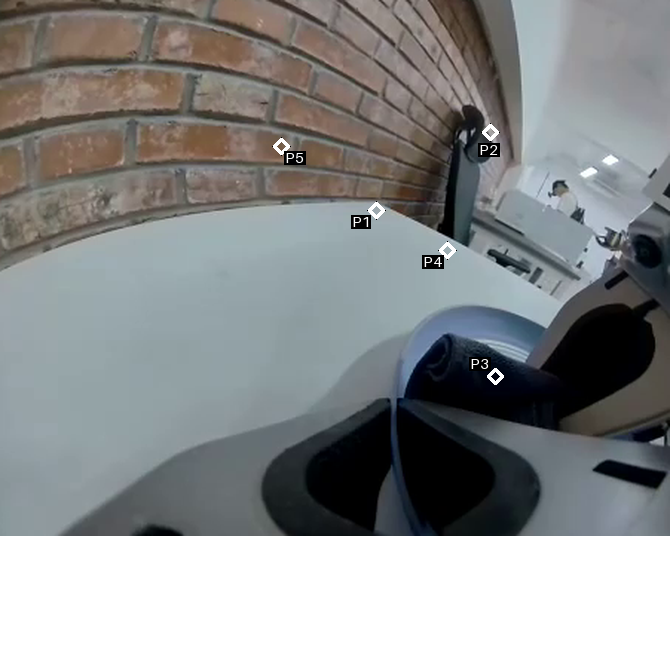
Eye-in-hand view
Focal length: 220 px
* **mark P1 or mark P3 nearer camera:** Mark P3.
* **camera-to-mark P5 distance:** 35.6 centimetres.
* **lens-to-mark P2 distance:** 105.2 centimetres.
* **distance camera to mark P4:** 40.9 centimetres.
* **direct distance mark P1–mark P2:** 117.9 centimetres.
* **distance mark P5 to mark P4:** 35.5 centimetres.
